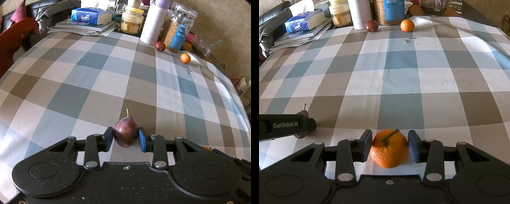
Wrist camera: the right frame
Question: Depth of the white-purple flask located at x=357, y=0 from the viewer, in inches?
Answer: 13.9

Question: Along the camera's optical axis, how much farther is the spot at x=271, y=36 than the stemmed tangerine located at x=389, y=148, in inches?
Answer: 17.4

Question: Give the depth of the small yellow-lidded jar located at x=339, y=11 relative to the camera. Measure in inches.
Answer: 16.7

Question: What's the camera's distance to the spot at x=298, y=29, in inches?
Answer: 18.5

